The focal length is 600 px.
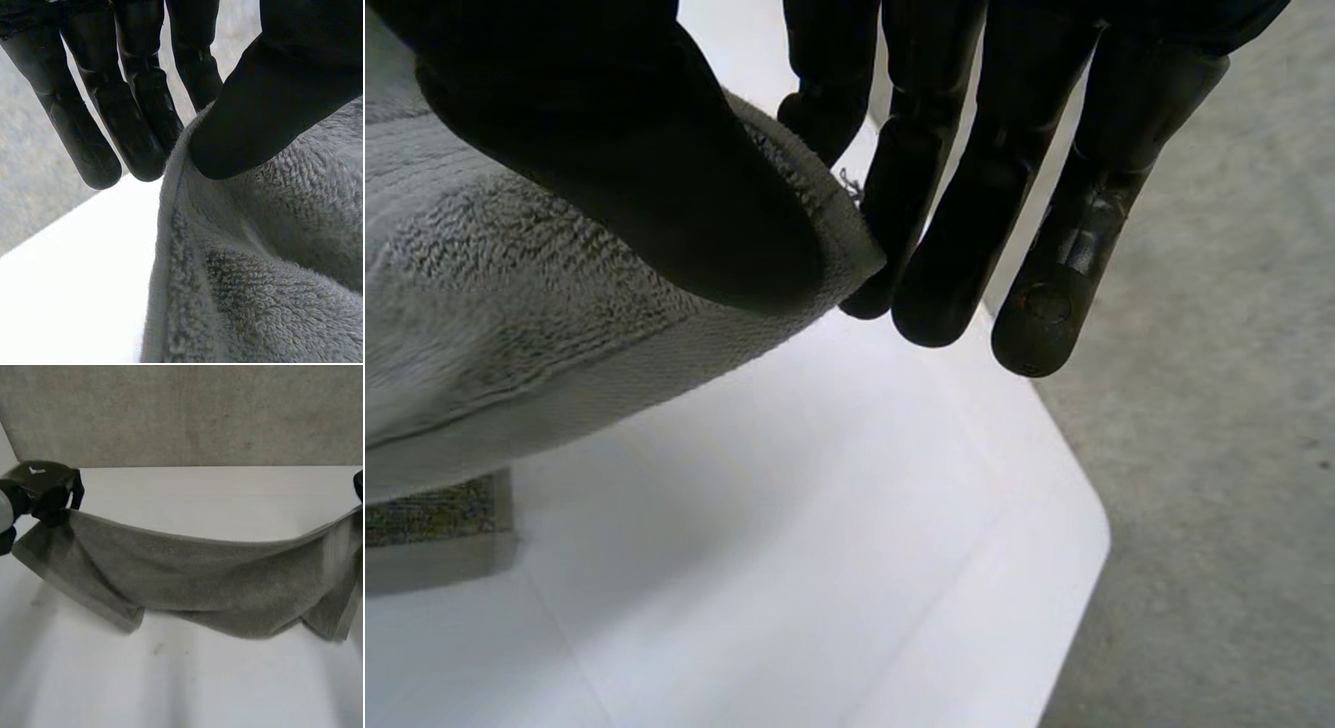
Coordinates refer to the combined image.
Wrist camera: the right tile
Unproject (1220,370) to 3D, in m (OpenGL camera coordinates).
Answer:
(0.363, -0.011, -0.572)

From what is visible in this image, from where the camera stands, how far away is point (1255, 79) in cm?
49.3

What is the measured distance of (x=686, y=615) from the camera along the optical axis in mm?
299

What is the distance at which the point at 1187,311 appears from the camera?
0.574 m

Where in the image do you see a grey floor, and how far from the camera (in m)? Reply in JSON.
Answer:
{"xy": [1214, 529], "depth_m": 0.619}

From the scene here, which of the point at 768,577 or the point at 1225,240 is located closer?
the point at 768,577

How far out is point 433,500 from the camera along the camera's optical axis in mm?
248

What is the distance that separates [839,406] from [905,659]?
0.568 ft

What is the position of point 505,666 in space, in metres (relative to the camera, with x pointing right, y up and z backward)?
(-0.138, -0.125, -0.240)

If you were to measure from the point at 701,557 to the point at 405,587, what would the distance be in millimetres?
130

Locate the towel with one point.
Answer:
(530,334)

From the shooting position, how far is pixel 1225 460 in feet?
1.947

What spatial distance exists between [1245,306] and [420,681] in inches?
25.27

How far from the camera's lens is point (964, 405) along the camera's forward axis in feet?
1.837

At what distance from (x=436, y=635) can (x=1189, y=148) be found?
0.632m

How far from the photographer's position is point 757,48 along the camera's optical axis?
0.609m

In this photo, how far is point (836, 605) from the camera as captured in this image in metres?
0.362

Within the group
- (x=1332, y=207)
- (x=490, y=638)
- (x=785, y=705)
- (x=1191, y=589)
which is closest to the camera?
(x=490, y=638)

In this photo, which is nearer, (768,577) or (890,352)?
(768,577)
